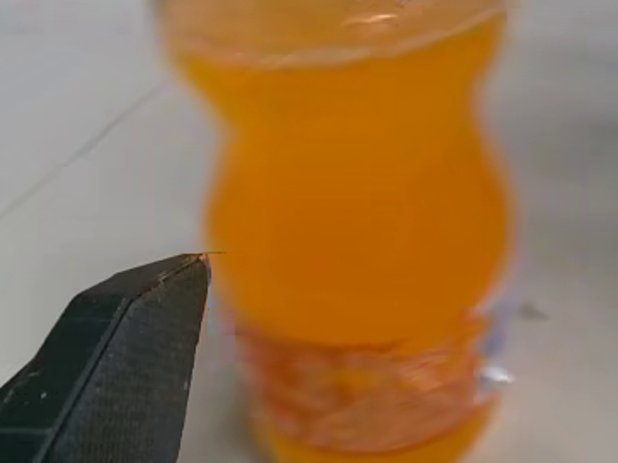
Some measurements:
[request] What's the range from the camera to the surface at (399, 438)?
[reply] 13.0 cm
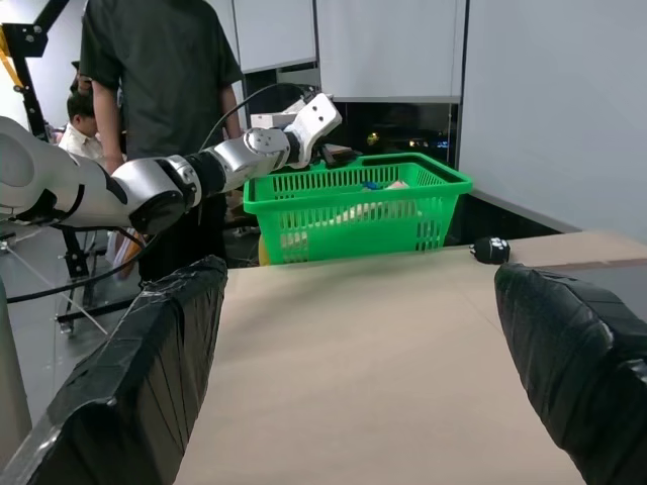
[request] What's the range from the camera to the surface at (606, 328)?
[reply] 6.3 cm
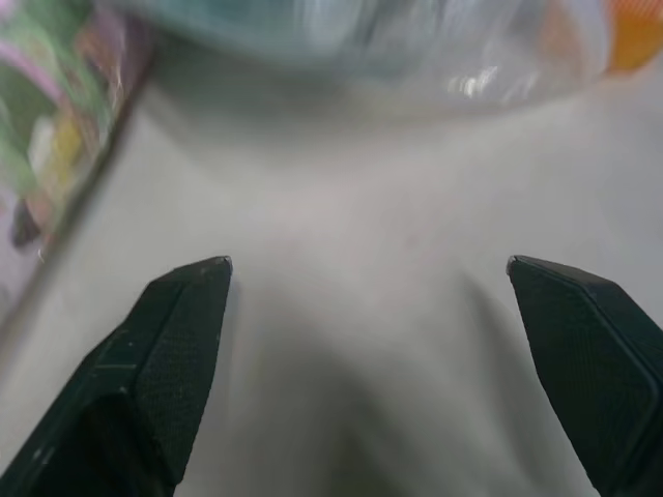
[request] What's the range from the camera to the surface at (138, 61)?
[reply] 16.3 cm
